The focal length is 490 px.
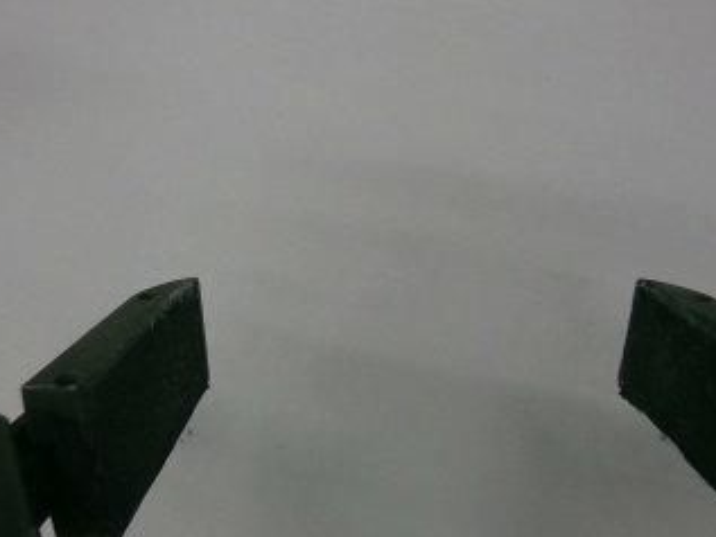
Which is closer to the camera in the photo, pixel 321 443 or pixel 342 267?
pixel 321 443

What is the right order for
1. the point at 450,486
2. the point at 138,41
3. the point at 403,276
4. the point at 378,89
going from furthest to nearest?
the point at 138,41, the point at 378,89, the point at 403,276, the point at 450,486

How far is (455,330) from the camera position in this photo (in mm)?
129

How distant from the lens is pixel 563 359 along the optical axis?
12.4 centimetres

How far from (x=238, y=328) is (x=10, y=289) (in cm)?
7.0

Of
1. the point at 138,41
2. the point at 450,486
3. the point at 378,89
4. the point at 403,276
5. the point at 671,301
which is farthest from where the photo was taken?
the point at 138,41

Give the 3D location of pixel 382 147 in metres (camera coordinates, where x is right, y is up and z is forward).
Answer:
(0.009, 0.041, 0.167)

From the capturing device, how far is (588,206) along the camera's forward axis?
0.149 metres

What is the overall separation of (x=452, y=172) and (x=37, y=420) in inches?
5.20

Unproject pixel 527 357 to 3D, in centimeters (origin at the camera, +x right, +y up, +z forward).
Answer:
(4.3, -2.3, 12.4)

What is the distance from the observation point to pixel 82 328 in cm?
13.4

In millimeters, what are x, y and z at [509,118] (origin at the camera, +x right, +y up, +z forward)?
(54, 53, 172)

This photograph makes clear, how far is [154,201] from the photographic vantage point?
159mm

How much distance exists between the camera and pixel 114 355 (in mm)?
64

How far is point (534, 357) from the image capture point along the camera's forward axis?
0.408ft

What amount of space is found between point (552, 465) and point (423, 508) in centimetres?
3.1

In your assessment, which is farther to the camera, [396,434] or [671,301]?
[396,434]

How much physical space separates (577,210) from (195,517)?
0.132 meters

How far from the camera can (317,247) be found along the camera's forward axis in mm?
146

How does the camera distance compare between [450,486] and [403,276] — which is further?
[403,276]

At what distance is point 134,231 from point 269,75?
8.2 cm

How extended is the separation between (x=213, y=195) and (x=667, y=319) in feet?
0.426

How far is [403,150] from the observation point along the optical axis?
166mm
